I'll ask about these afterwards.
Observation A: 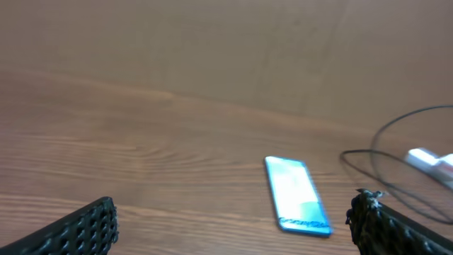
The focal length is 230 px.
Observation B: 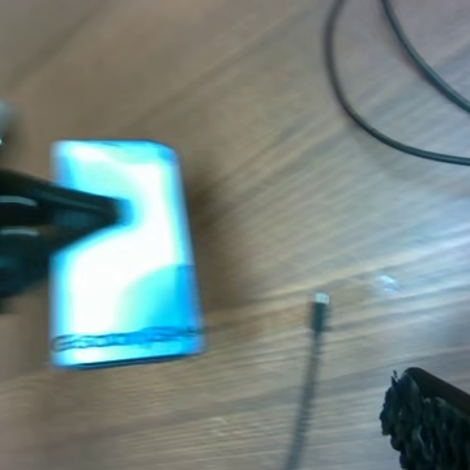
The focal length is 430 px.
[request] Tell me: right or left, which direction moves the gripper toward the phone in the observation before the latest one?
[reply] Right
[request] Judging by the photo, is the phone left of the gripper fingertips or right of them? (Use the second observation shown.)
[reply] Left
